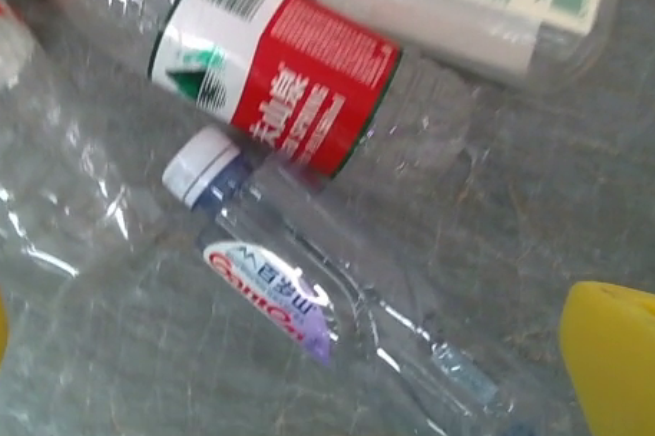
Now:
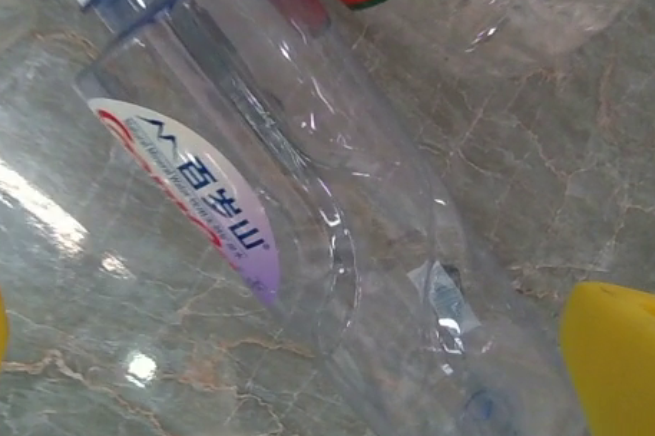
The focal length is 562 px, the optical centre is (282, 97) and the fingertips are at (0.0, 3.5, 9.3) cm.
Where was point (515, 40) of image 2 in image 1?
[415, 167]
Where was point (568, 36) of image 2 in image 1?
[444, 158]
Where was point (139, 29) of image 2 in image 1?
[224, 206]
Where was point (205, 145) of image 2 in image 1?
[270, 255]
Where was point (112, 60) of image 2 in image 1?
[214, 223]
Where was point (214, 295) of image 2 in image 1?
[299, 403]
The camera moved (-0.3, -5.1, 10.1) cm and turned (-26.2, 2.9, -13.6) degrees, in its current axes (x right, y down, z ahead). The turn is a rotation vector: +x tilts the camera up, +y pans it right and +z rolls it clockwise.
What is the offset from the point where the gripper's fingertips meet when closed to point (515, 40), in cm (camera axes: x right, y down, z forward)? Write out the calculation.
Same point in image 1: (415, 167)
Lens distortion: small
Without the rotation = (415, 167) rotated by (26.2, -2.9, 13.6) degrees = (400, -67)
Disparity in x = 400 - 515 = -115 px
Pixels from centre = 400 - 282 = 118 px
Depth = (focal length × move right - pixels from centre × move ahead) / disparity = (562 × (-0.3) - 118 × 10.1) / (-115) = (-168.6 - 1191.8) / (-115) = -1360.4 / (-115) = 11.8 cm
Right of the camera = (x - centre x) × depth / focal length = (515 - 282) × 11.8 / 562 = 4.9 cm
Down from the camera = (y - centre y) × depth / focal length = (40 - 97) × 11.8 / 562 = -1.2 cm
From the fingertips = (right, down, depth) - fingertips = (4.9, -1.2, 11.8) - (0.0, 3.5, 9.3) = (4.9, -4.7, 2.5) cm
Between the fingers? no
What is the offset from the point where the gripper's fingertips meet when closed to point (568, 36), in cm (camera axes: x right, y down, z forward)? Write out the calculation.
Same point in image 1: (444, 158)
Lens distortion: small
Without the rotation = (444, 158) rotated by (26.2, -2.9, 13.6) degrees = (432, -68)
Disparity in x = 432 - 568 = -136 px
Pixels from centre = 432 - 282 = 150 px
Depth = (focal length × move right - pixels from centre × move ahead) / disparity = (562 × (-0.3) - 150 × 10.1) / (-136) = (-168.6 - 1515) / (-136) = -1683.6 / (-136) = 12.4 cm
Right of the camera = (x - centre x) × depth / focal length = (568 - 282) × 12.4 / 562 = 6.3 cm
Down from the camera = (y - centre y) × depth / focal length = (36 - 97) × 12.4 / 562 = -1.3 cm
From the fingertips = (right, down, depth) - fingertips = (6.3, -1.3, 12.4) - (0.0, 3.5, 9.3) = (6.3, -4.8, 3.1) cm
Between the fingers? no
